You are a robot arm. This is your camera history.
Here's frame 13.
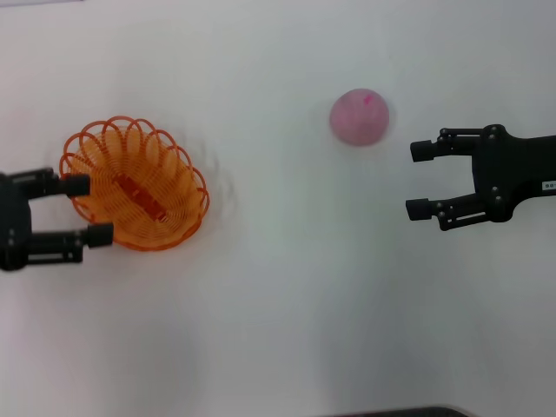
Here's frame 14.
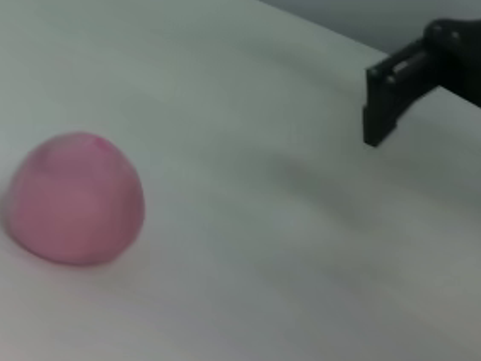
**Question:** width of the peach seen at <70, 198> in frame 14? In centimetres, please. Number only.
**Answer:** 6.2

